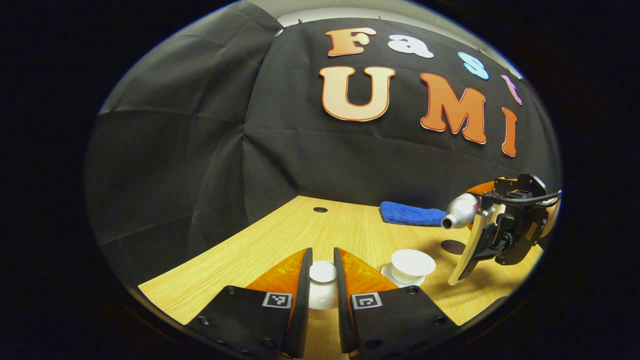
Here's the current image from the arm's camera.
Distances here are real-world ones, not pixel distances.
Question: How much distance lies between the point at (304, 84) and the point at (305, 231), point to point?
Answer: 0.692 m

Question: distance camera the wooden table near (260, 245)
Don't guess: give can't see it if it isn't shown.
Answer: 0.303 m

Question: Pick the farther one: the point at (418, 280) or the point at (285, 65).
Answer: the point at (285, 65)

